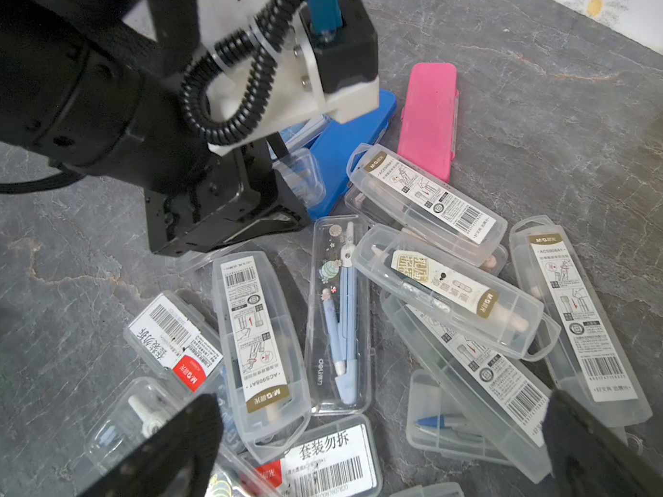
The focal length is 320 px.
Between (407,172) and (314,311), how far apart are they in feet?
0.409

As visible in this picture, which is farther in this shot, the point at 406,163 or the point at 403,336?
the point at 406,163

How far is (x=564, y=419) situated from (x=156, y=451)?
10.2 centimetres

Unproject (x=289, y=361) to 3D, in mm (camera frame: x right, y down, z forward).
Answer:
(-25, 68, 221)

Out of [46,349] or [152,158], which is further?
[46,349]

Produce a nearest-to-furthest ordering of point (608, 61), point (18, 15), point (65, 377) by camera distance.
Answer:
point (18, 15)
point (65, 377)
point (608, 61)

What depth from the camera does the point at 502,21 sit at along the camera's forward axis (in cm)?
39.9

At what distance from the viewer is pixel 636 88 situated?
304 mm

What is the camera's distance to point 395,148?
327mm

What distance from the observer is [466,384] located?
0.592 feet

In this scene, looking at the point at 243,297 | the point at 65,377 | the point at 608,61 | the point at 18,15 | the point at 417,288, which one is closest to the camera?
the point at 18,15

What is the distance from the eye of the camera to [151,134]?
5.94 inches

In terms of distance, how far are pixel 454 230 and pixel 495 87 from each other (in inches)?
8.69

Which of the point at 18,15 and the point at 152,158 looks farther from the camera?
the point at 152,158

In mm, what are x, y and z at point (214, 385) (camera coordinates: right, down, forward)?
(-76, 85, 236)

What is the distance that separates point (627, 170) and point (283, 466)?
35.6 cm

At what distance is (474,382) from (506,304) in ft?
0.156

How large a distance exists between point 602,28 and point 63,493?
2.187 ft

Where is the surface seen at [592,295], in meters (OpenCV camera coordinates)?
(0.175, 0.030, 0.198)

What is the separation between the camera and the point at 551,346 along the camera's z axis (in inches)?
7.00

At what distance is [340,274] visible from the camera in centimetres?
25.3

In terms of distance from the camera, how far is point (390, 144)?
13.05 inches

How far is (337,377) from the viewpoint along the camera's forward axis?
22.2cm
